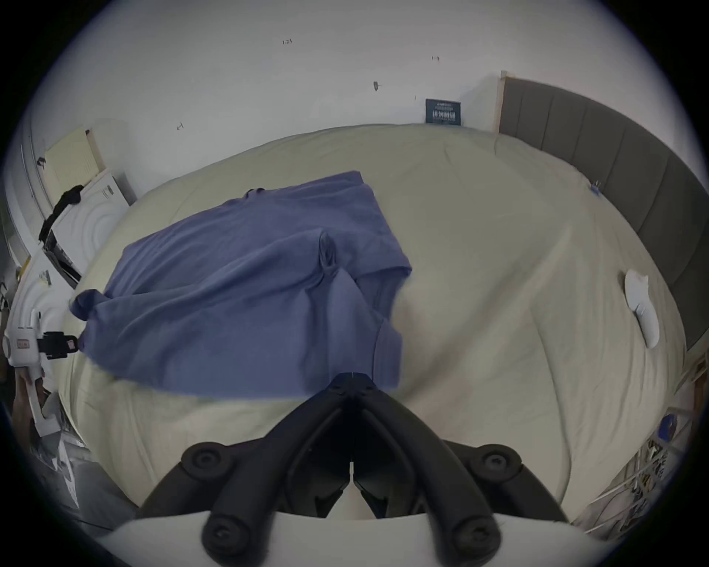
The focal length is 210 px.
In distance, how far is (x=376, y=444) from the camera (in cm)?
6.6

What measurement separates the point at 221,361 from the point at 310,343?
0.088 metres

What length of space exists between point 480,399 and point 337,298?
140mm

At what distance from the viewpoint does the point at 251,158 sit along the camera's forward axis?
1.869 feet

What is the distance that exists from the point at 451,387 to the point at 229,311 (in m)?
0.209

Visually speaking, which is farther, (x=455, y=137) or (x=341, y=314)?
(x=455, y=137)

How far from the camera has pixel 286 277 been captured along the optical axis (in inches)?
7.67

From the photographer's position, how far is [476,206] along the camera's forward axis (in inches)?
10.32

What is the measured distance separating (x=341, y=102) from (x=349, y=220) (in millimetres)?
823

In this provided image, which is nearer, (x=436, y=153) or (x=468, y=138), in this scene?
(x=436, y=153)

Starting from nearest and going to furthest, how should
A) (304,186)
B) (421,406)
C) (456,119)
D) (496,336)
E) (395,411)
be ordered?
(395,411), (421,406), (496,336), (304,186), (456,119)

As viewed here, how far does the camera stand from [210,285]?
190 mm

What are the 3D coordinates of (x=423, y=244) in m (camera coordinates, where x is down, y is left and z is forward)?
(-0.044, -0.077, 0.225)

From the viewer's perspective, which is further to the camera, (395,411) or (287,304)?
(287,304)

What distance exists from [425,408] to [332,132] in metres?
0.840

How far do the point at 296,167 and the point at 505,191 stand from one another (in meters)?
0.437

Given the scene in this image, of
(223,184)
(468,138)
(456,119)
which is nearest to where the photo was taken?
(223,184)

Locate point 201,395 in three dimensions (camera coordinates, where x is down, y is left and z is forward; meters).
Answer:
(0.101, 0.139, 0.139)

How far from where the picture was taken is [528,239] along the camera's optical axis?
8.44 inches

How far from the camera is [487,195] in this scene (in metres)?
0.279

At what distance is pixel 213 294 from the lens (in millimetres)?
191

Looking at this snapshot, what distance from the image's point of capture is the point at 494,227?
9.15 inches

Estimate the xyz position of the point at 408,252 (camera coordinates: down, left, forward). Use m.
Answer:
(-0.034, -0.058, 0.221)
